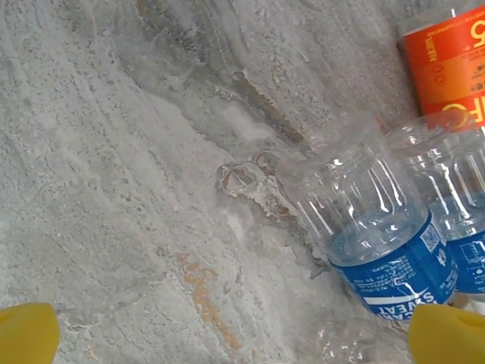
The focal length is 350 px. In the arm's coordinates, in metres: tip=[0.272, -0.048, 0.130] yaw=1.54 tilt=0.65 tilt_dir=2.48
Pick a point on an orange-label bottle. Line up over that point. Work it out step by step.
Orange-label bottle: pixel (462, 64)
Spot straight below the gripper: (147, 264)
Error right in the picture ≈ 0.193 m
Error up in the picture ≈ 0.127 m
Picture right, in the arm's axes = (cos(yaw), sin(yaw)) = (cos(1.54), sin(1.54)) = (0.031, 1.000)
Picture up, in the arm's axes = (-sin(yaw), cos(yaw)) = (-1.000, 0.031)
Move = error right * picture right + error up * picture up = 0.193 * (0.031, 1.000) + 0.127 * (-1.000, 0.031) = (-0.121, 0.197) m
Goal = tip + move = (0.272, -0.048) + (-0.121, 0.197) = (0.151, 0.149) m
Length of the move = sqrt((-0.121)^2 + 0.197^2) = 0.231 m
Lined up to begin with (within 0.02 m)? 0.231 >= 0.02, so no
